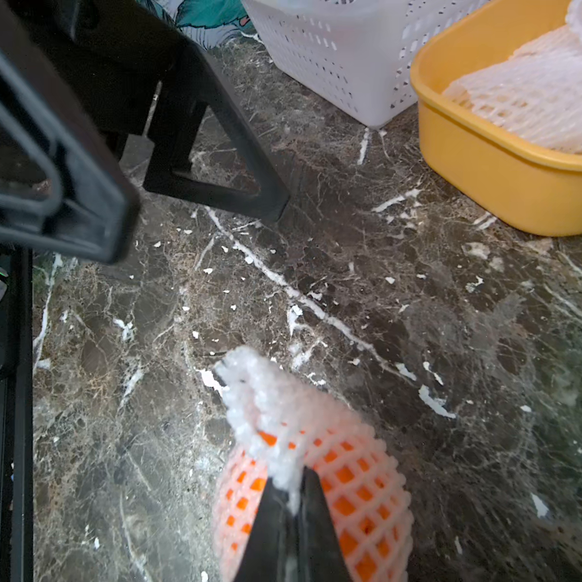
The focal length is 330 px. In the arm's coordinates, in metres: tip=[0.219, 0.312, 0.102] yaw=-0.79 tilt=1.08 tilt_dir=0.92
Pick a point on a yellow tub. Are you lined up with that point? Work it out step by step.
Yellow tub: pixel (552, 192)
Where the gripper would land if it went straight down: (332, 509)
Error right in the image ≈ 0.133 m
Error up in the image ≈ 0.131 m
Image right, in the arm's axes = (cos(yaw), sin(yaw)) = (cos(-0.79), sin(-0.79)) = (0.704, -0.710)
Image up, in the arm's axes = (-sin(yaw), cos(yaw)) = (0.710, 0.704)
Move = error right × image right + error up × image up = 0.133 × (0.704, -0.710) + 0.131 × (0.710, 0.704) = (0.187, -0.002) m
Target = tip + move = (0.219, 0.312) + (0.187, -0.002) = (0.406, 0.310) m
Length of the move = √(0.187² + (-0.002)²) = 0.187 m
Lined up (within 0.02 m)? 0.187 ≥ 0.02, so no
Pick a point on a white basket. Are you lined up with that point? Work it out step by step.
White basket: pixel (346, 45)
Where the gripper would land if it went straight down: (332, 509)
Error right in the image ≈ 0.039 m
Error up in the image ≈ 0.260 m
Image right, in the arm's axes = (cos(yaw), sin(yaw)) = (cos(-0.79), sin(-0.79)) = (0.704, -0.710)
Image up, in the arm's axes = (-sin(yaw), cos(yaw)) = (0.710, 0.704)
Move = error right × image right + error up × image up = 0.039 × (0.704, -0.710) + 0.260 × (0.710, 0.704) = (0.212, 0.155) m
Target = tip + move = (0.219, 0.312) + (0.212, 0.155) = (0.431, 0.467) m
Length of the move = √(0.212² + 0.155²) = 0.263 m
Lined up (within 0.02 m)? 0.263 ≥ 0.02, so no
